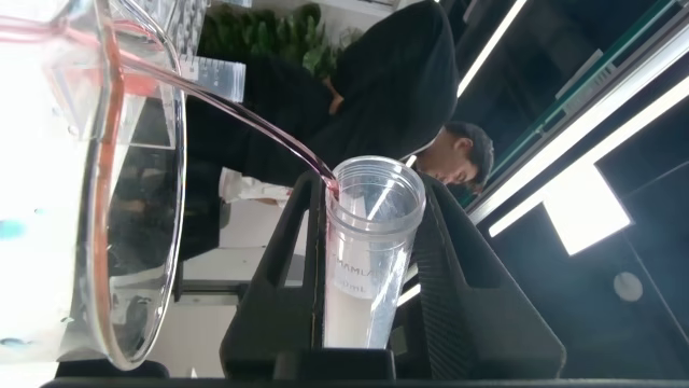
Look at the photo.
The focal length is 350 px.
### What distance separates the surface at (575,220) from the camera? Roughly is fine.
Looks like 3.1 meters.

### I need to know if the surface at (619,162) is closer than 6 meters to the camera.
yes

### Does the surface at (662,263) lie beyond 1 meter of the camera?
yes

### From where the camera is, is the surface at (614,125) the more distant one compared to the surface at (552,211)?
no

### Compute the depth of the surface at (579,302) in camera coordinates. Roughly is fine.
Maybe 3.3 meters.

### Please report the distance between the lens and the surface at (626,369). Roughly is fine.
Its depth is about 3.0 meters.

